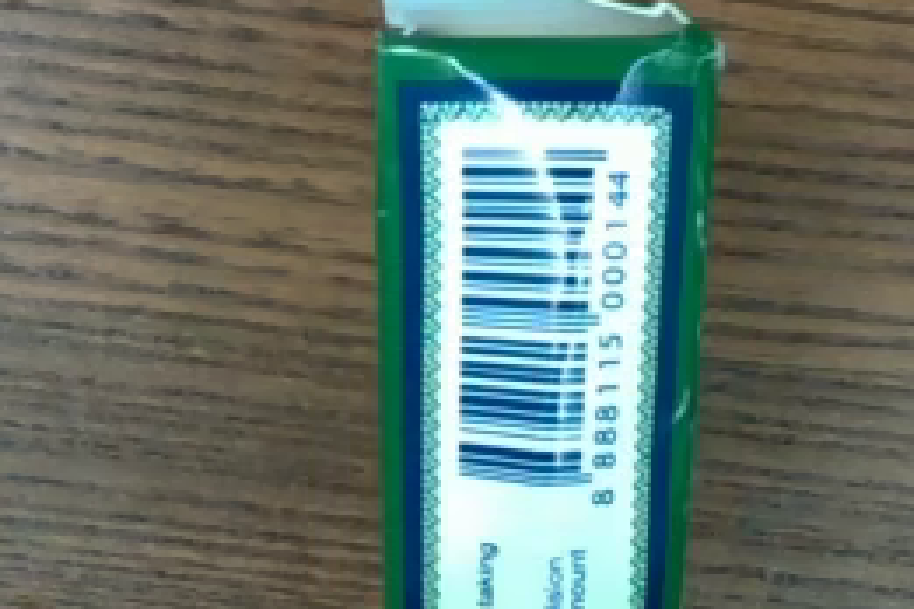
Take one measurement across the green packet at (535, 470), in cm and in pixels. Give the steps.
True span ≈ 2.3 cm
Opposite edges: (386, 470), (691, 470)
Span in pixels = 691 − 386 = 305 px
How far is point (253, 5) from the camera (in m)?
0.11
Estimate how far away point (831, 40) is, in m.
0.11
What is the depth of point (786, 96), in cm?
11.3
